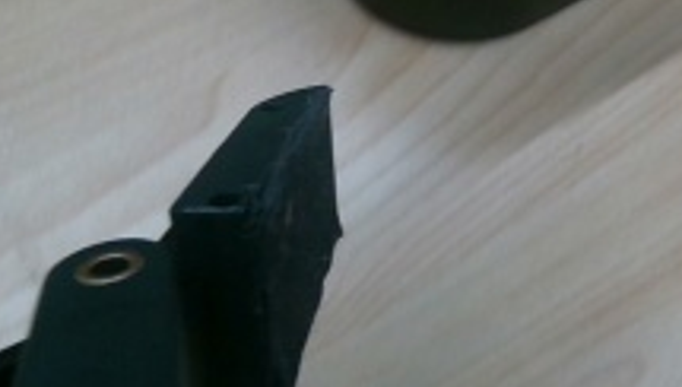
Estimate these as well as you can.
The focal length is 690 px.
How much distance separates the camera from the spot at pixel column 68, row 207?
20 cm

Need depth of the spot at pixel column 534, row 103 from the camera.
20 cm

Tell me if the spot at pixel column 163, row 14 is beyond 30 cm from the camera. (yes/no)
No

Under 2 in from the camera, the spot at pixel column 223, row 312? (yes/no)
No

